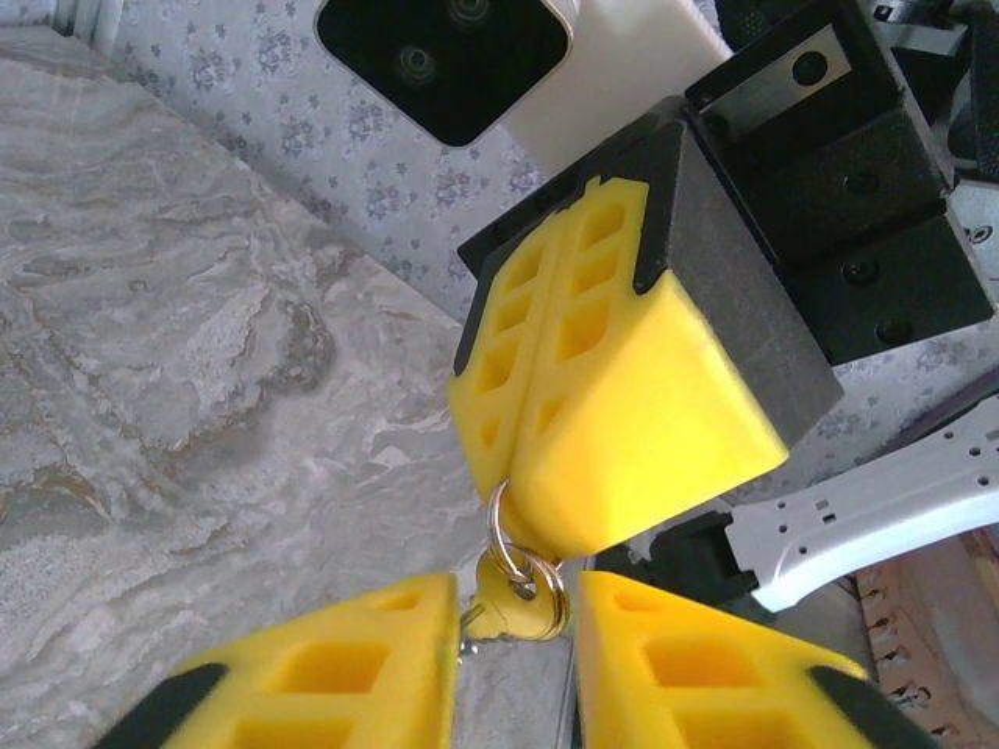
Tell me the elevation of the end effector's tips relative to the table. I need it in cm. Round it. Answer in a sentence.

I'd estimate 30 centimetres.

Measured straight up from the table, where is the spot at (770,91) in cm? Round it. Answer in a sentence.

It's 37 centimetres up.

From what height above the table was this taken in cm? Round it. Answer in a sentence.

It's 37 centimetres up.

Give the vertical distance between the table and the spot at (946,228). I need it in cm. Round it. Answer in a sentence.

Its height is 37 centimetres.

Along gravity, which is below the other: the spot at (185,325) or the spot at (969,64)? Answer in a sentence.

The spot at (185,325) is lower.

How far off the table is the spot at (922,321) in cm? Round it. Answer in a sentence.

It's 36 centimetres up.

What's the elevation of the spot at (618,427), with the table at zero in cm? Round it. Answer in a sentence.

It's 33 centimetres up.

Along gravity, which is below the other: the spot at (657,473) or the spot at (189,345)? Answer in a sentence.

The spot at (189,345) is lower.

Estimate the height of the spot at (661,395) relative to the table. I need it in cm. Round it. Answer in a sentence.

It's 34 centimetres up.

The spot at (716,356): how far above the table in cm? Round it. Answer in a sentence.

It's 34 centimetres up.

